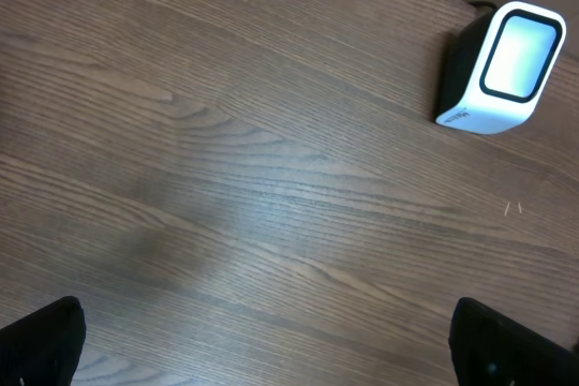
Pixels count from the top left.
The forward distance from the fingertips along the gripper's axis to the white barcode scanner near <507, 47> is 31.9 centimeters.
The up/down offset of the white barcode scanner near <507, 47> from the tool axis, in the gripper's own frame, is 5.1 centimeters up.
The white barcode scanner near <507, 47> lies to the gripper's right.
